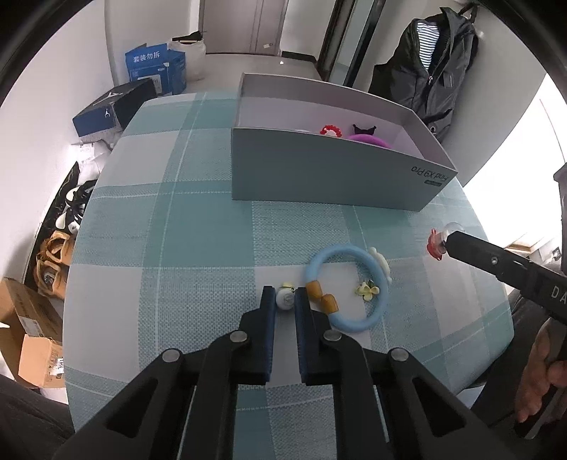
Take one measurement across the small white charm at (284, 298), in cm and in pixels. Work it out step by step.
Actual span ≈ 1.7 cm
Endpoints: (283, 310), (287, 282)
Span in the image = √((287 - 283)² + (310 - 282)²) = 28 px
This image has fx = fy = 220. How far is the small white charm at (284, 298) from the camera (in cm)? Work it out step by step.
Depth = focal length × actual span / span in the image = 220 × 1.7 / 28 = 13.4 cm
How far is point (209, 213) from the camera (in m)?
0.148
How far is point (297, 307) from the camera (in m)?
0.102
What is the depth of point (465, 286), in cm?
15.8
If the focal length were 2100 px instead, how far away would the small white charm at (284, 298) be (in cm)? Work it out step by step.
Depth = focal length × actual span / span in the image = 2100 × 1.7 / 28 = 127.5 cm
